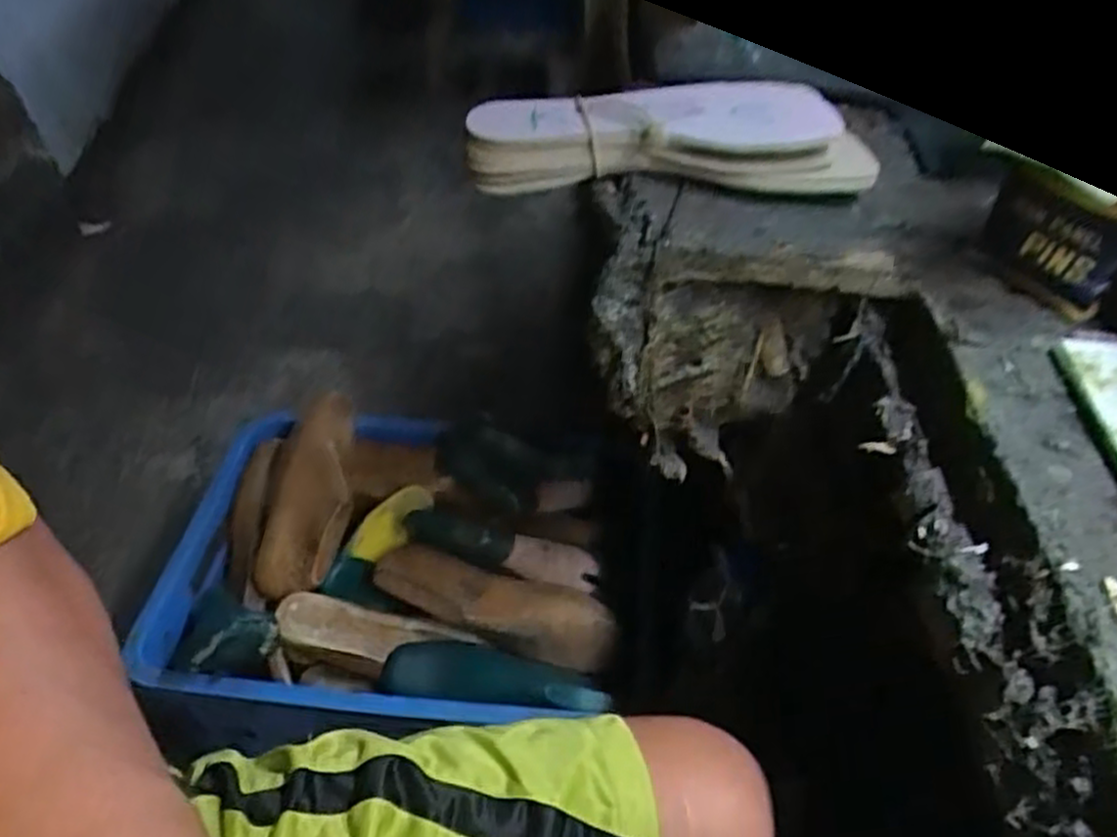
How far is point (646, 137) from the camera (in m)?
0.474
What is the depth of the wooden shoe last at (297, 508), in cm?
86.5
